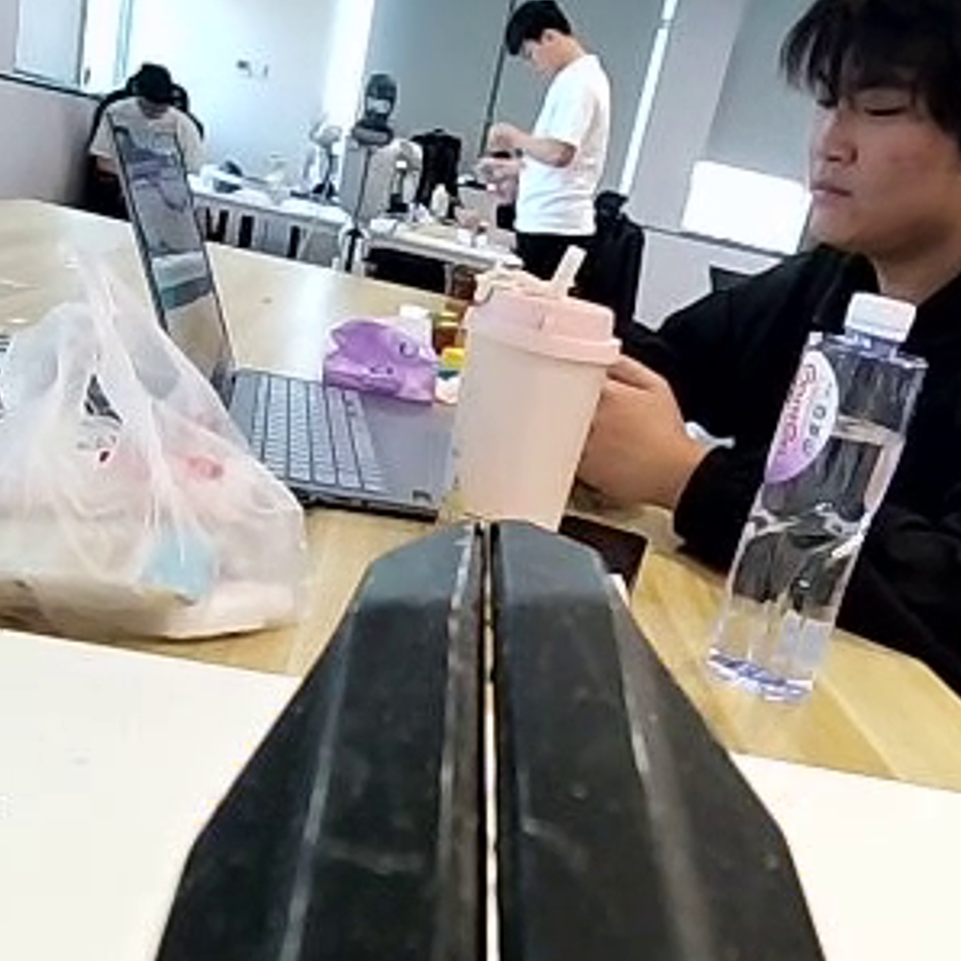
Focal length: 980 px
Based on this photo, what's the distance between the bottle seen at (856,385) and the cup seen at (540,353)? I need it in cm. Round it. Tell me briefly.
roughly 17 centimeters
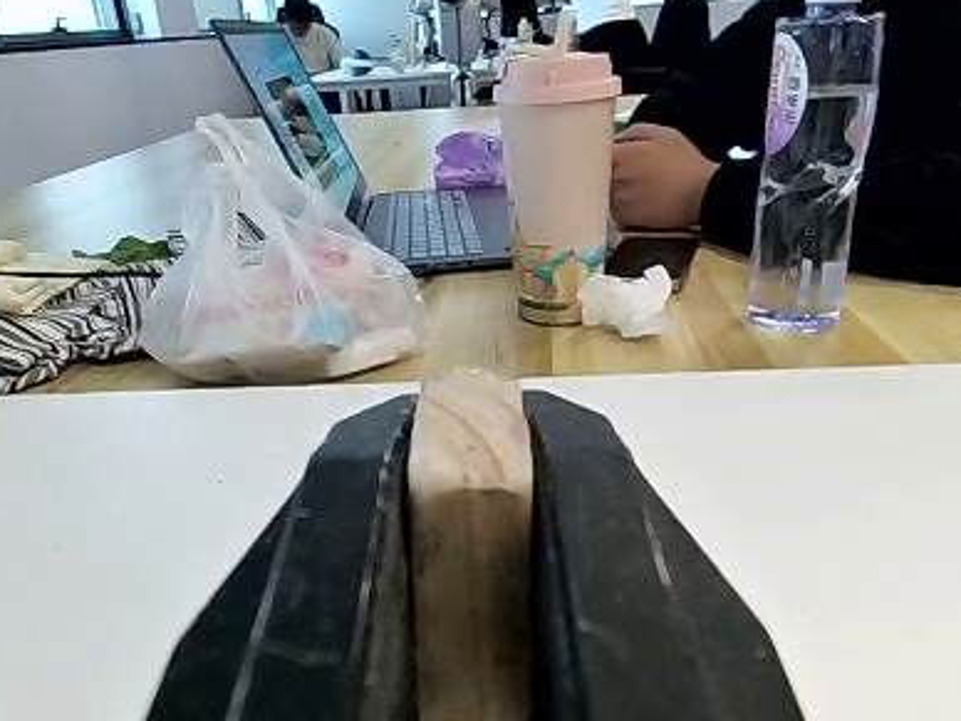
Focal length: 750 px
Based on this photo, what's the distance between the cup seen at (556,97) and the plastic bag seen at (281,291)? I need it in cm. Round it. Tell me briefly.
roughly 22 centimeters
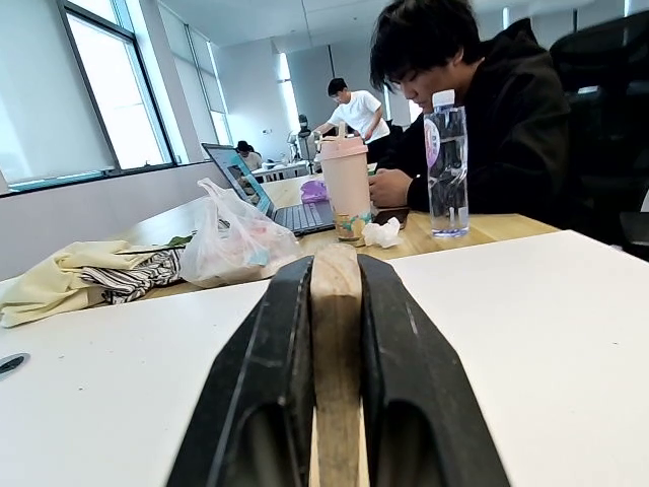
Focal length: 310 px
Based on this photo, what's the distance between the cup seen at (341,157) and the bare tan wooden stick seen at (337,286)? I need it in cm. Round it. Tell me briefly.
roughly 47 centimeters
